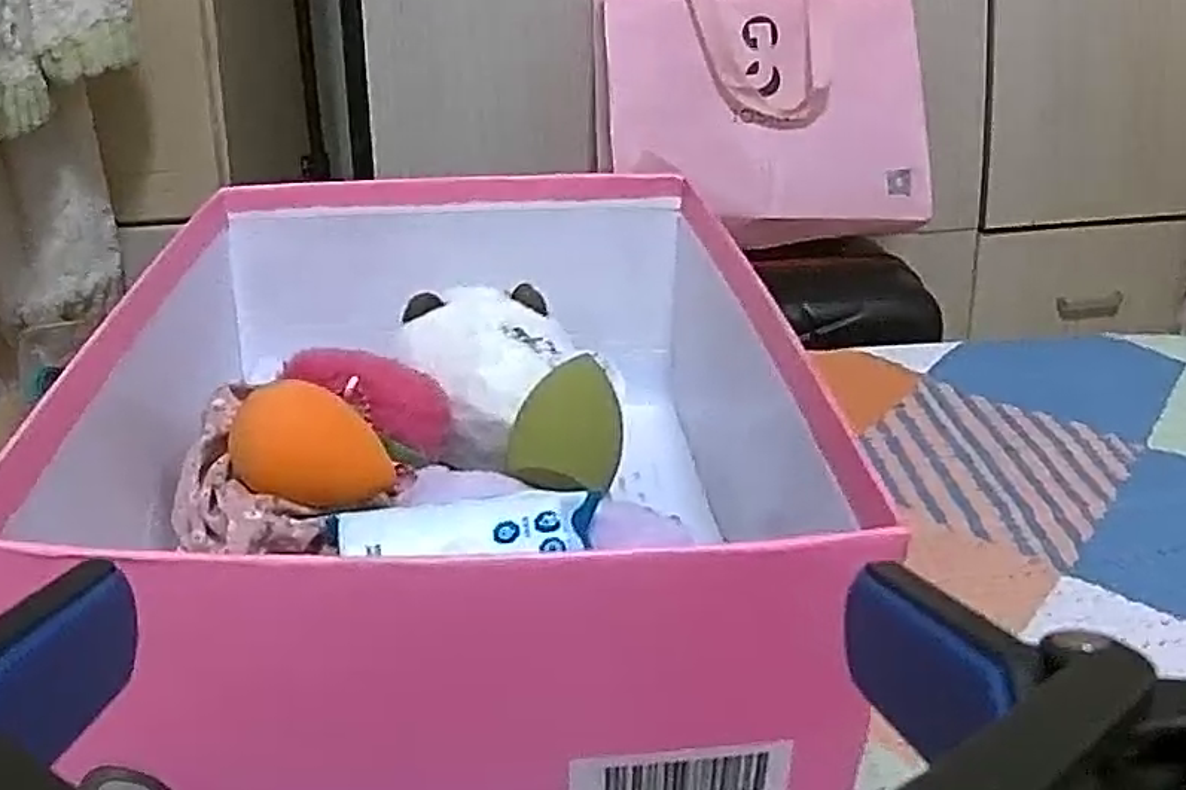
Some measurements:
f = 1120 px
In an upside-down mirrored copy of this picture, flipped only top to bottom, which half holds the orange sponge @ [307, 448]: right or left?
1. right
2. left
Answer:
2.
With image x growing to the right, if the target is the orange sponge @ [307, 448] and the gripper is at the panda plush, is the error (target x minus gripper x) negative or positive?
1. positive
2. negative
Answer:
2.
